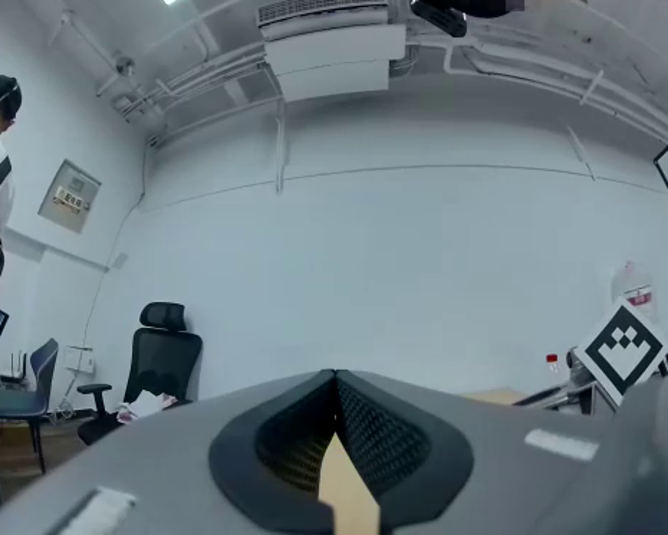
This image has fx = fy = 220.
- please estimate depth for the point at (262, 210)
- It's 138.9cm away.
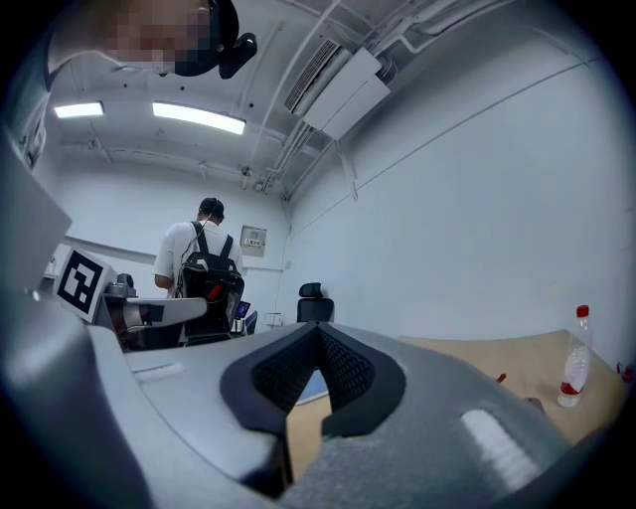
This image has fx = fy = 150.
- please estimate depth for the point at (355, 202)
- It's 145.5cm away.
